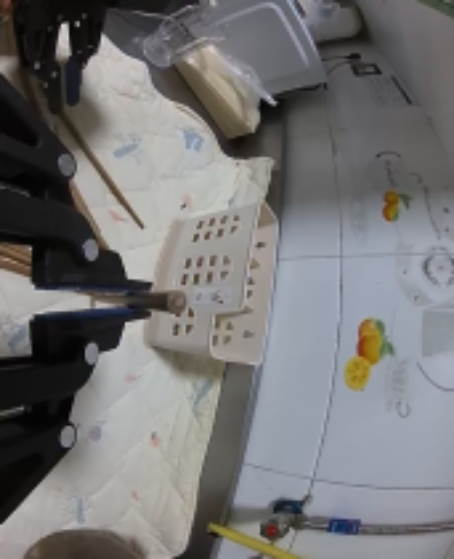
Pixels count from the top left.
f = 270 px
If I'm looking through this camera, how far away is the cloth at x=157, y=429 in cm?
34.1 centimeters

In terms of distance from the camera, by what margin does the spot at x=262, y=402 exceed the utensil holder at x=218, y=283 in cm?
6.6 centimeters

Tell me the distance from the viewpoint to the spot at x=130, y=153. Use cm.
32.5 centimeters

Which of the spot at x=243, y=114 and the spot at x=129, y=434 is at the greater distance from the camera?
the spot at x=243, y=114

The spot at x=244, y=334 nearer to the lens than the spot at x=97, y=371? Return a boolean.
false

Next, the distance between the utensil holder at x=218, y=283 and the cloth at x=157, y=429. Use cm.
23.3 centimeters

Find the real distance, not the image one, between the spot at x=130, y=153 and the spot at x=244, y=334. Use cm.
28.4 centimeters

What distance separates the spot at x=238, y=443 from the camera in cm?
33.3 centimeters

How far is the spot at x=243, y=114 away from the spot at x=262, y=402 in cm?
56.0 centimeters

